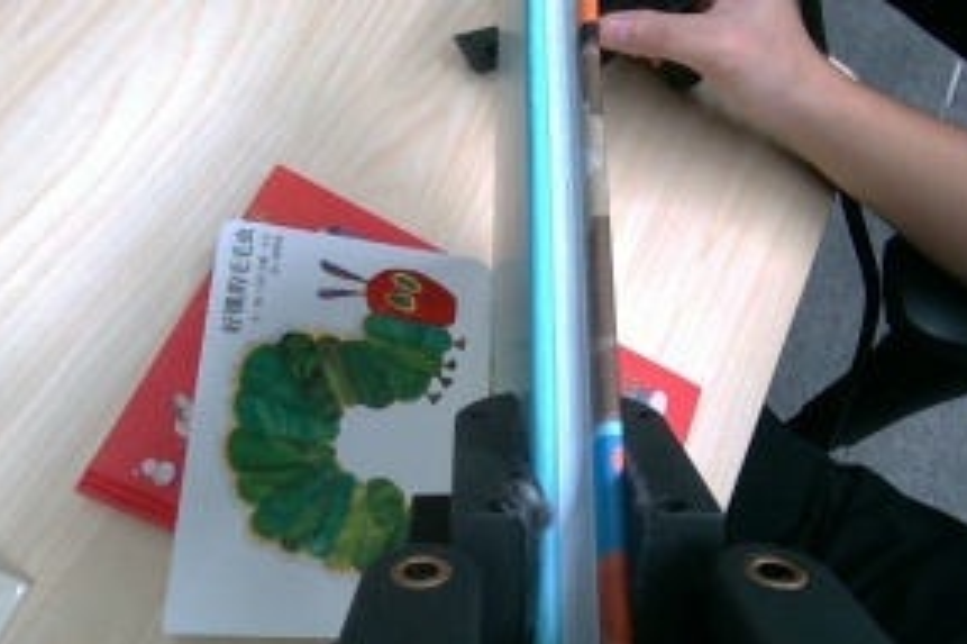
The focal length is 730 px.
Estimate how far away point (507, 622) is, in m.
0.079
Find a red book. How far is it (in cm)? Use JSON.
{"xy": [173, 433], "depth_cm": 31.0}
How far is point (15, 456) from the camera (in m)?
0.299
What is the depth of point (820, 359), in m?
1.318
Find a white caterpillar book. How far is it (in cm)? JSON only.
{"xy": [331, 446], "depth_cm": 31.6}
